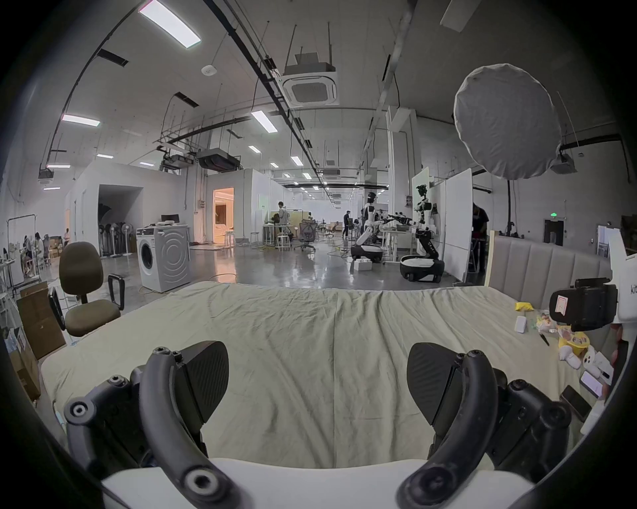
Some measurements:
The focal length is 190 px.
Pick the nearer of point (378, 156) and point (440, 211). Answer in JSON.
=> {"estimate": "point (440, 211)"}
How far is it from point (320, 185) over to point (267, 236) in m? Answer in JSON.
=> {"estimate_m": 2.81}
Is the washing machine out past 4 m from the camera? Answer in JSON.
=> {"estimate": false}
